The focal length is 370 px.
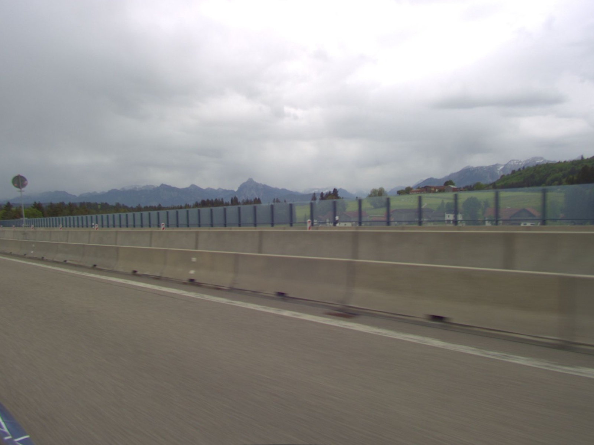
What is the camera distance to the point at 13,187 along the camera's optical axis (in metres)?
20.7

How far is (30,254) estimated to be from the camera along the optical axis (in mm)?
18209

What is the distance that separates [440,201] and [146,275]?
16.5 metres

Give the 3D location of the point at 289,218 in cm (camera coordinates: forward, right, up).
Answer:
(2821, -56, 27)

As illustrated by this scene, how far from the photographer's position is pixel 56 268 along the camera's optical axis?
1362 cm

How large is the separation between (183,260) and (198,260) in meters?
0.69

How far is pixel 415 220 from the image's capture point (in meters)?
21.8

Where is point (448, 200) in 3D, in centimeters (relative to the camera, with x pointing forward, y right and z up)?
(2084, 840, 117)

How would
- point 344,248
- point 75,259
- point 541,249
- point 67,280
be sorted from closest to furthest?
point 541,249, point 344,248, point 67,280, point 75,259

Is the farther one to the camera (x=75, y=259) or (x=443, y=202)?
(x=443, y=202)

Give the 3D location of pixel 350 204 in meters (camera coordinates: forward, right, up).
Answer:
(24.92, 3.54, 1.16)

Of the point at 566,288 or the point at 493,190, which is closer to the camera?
the point at 566,288

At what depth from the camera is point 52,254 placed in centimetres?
1637

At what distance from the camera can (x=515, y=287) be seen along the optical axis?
4.87m

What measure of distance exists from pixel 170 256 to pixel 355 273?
580cm

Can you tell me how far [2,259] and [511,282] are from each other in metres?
23.2

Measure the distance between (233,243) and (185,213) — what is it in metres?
28.5

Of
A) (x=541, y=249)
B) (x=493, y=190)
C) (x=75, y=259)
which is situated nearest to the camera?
(x=541, y=249)

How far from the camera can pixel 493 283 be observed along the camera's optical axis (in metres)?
5.00

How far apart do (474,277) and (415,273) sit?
0.83 metres

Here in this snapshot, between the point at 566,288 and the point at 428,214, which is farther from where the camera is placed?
the point at 428,214

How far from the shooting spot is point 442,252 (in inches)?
280

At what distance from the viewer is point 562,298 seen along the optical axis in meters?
4.54
